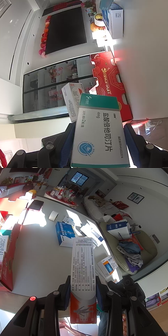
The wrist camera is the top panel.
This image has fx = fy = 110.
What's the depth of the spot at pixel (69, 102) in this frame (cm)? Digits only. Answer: 16.8
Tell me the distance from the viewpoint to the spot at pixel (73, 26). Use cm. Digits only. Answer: 262.2
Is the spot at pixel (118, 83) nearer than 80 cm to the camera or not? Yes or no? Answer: Yes.
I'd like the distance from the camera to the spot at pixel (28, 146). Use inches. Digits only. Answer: 73.2
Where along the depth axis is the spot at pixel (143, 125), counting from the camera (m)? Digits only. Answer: 0.176
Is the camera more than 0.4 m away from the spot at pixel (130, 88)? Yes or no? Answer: No.
